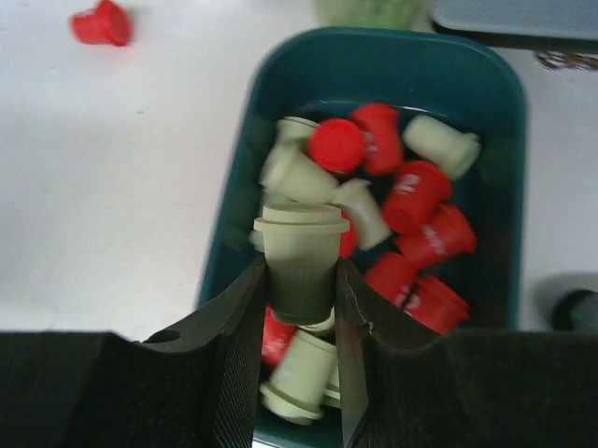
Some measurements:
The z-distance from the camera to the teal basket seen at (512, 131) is 210 millimeters.
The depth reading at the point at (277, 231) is 126 millimeters.
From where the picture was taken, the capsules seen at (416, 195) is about 226 millimeters away.
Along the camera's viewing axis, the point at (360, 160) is 234 millimeters out.
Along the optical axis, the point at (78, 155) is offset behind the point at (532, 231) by 50 millimeters.
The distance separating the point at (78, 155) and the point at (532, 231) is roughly 355 millimeters.
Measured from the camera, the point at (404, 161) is 266 millimeters away.
